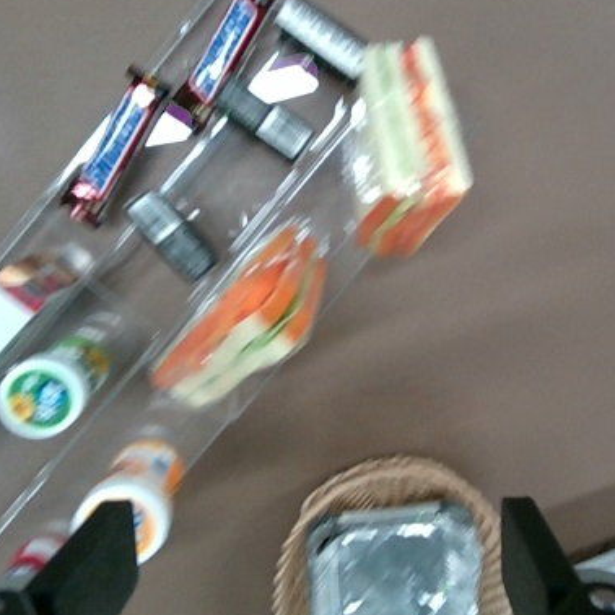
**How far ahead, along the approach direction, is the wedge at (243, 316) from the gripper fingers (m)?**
0.216

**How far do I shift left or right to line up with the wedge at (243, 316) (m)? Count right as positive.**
-0.062

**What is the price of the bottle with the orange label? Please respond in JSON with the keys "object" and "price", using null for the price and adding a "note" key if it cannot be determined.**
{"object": "bottle with the orange label", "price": null, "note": "The price cannot be determined from the photo."}

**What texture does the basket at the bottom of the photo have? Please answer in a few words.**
A woven, wicker-like texture.

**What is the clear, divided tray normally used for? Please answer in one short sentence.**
It is normally used to hold and organize items in separate compartments.

